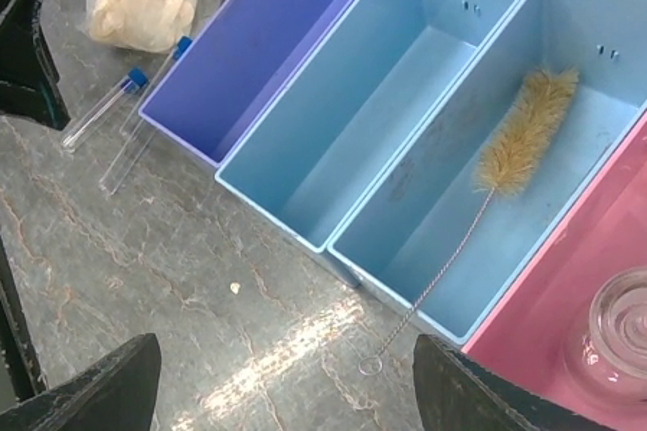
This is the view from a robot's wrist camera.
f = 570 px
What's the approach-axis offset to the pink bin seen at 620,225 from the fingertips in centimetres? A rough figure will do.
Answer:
12
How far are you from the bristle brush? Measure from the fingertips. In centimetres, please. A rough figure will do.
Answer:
17
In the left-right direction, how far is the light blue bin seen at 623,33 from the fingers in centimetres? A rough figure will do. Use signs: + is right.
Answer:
15
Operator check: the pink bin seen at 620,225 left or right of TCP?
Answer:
right
